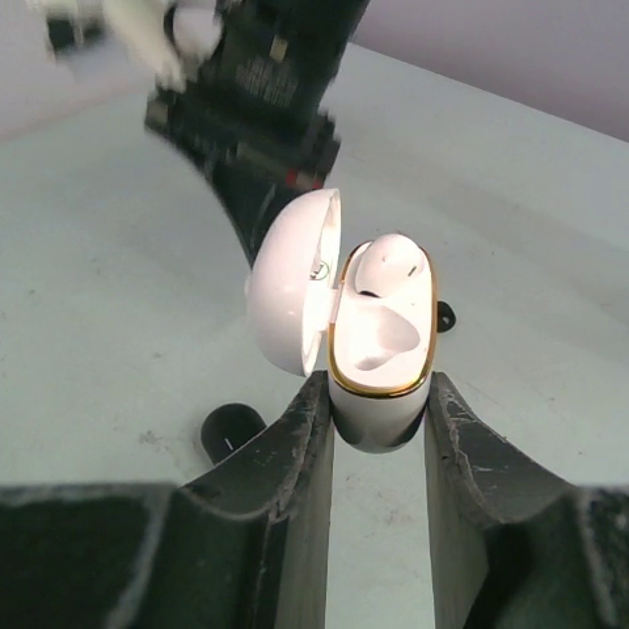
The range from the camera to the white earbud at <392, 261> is 13.1 centimeters.
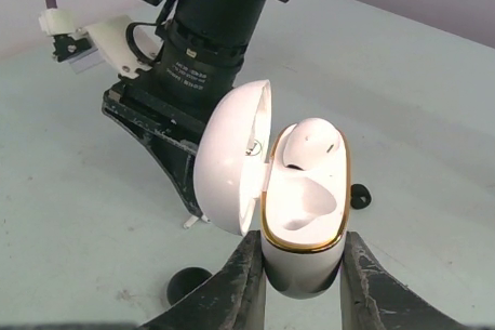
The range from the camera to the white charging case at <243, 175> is 10.9 centimeters.
